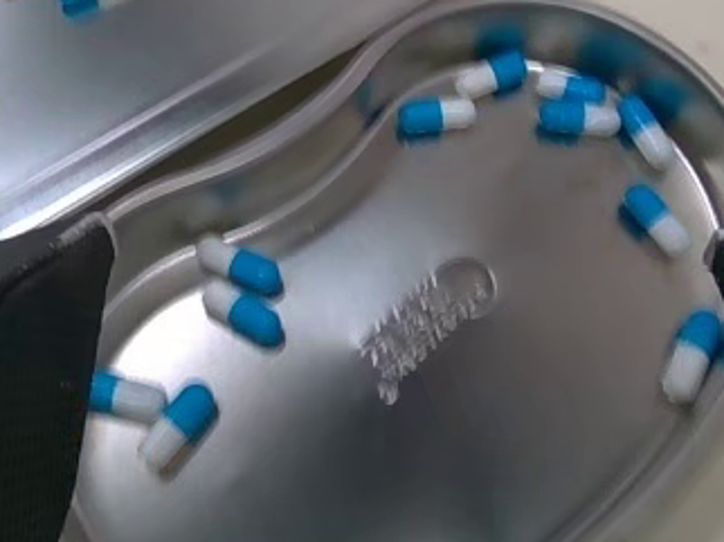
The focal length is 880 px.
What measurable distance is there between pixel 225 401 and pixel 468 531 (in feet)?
0.191

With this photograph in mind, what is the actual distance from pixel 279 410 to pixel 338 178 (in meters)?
0.060

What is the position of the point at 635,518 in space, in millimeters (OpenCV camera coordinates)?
(52, 47, 173)

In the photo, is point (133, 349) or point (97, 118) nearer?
point (133, 349)

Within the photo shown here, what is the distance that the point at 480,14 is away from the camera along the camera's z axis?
0.724ft

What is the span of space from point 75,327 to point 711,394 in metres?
0.143

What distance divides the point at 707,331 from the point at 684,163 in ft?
0.156

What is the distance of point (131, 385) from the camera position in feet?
0.627

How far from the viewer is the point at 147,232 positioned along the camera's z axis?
19.8cm

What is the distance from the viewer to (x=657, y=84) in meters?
0.219

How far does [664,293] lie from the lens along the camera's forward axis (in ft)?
0.689

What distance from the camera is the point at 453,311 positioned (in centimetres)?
20.9

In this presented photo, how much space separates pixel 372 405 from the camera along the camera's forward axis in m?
0.199

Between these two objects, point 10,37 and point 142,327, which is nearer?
point 142,327

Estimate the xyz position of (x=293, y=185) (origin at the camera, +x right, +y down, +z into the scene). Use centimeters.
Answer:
(-1.7, -2.1, 21.4)

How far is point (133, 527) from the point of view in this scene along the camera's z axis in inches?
7.23

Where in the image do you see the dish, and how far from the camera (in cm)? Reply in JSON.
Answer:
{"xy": [529, 385], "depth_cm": 20.0}
